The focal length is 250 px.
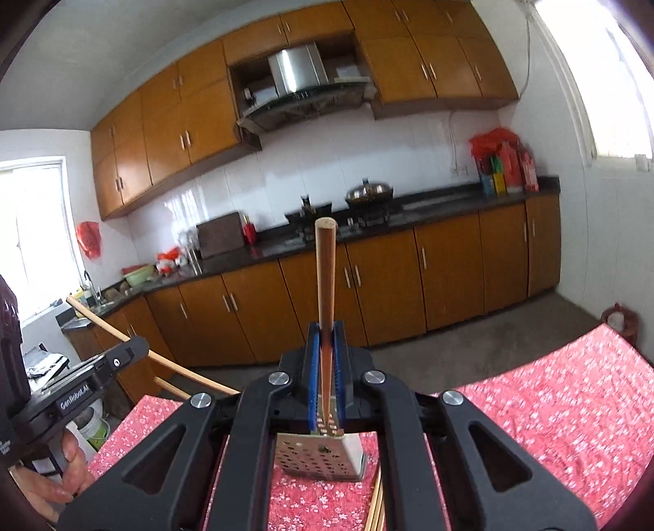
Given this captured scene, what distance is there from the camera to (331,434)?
0.212 meters

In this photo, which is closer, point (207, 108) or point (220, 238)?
point (207, 108)

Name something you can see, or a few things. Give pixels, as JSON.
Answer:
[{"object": "table", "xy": [552, 400]}, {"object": "white bucket", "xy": [96, 429]}]

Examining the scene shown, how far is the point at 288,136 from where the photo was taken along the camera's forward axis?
1661mm

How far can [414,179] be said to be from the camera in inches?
66.17

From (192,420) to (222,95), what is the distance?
178.2 cm

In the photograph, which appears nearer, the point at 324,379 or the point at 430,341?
the point at 324,379

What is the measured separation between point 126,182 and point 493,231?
2.597 metres

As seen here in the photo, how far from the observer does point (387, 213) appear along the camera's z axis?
57.31 inches

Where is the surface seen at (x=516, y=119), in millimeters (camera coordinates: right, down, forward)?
(1429, -1101, 1255)

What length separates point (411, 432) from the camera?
52 millimetres

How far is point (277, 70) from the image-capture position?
4.136 ft

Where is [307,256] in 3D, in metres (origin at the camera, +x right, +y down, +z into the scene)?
(-0.102, -0.047, 1.326)

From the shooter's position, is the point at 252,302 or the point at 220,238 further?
the point at 220,238

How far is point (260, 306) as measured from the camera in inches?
56.21

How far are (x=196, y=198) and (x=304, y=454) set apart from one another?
2.057 meters

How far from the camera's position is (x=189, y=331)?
1538mm

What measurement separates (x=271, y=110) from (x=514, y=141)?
5.381ft
